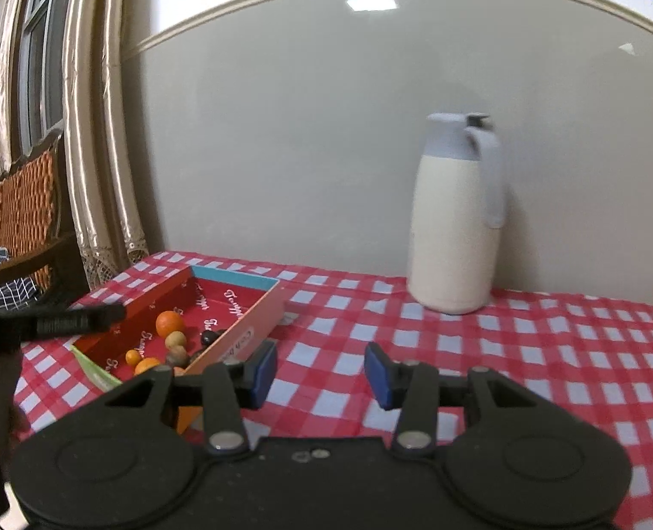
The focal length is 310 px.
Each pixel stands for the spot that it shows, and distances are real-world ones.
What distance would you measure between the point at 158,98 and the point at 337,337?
2.255 feet

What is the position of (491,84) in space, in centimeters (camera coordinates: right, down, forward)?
(26.4, -28.9, 39.8)

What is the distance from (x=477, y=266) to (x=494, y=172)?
0.14m

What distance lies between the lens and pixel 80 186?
0.60m

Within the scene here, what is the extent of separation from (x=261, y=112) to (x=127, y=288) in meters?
0.42

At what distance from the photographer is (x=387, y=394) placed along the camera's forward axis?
0.09m

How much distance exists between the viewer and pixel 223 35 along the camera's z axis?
0.51 metres

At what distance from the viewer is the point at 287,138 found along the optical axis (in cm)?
55.9

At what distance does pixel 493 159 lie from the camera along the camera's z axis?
300mm

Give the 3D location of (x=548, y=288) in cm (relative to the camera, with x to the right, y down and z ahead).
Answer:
(40.6, 3.9, 47.8)

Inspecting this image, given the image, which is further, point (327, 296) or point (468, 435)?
point (327, 296)

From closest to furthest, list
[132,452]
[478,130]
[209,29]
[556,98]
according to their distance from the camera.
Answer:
[132,452] → [478,130] → [556,98] → [209,29]

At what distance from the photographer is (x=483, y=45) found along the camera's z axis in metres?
0.38

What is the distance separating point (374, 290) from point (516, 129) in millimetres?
355

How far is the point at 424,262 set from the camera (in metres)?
0.42

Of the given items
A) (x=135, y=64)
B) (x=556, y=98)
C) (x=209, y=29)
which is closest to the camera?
(x=556, y=98)

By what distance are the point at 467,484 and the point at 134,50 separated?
0.96 meters

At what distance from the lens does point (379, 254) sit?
1.913ft

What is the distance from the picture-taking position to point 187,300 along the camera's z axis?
0.46 metres

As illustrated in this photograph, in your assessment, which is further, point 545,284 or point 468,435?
point 545,284

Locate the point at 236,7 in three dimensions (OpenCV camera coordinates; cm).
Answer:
(-17.9, -52.5, 47.0)

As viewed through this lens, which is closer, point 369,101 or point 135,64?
point 369,101

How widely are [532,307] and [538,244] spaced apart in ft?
0.41
